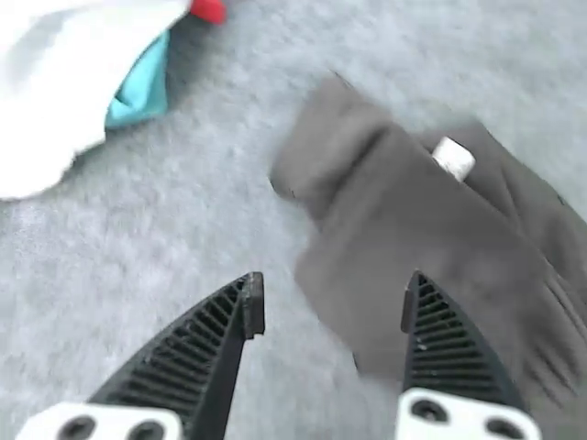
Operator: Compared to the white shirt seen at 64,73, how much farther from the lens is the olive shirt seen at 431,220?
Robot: 5.1 cm
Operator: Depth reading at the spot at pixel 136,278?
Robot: 22.7 cm
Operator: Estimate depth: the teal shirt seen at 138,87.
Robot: 18.3 cm
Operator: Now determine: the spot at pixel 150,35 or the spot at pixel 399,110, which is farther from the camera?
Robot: the spot at pixel 399,110
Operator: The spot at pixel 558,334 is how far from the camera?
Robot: 23.4 cm
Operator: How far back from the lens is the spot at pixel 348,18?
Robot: 21.0 cm
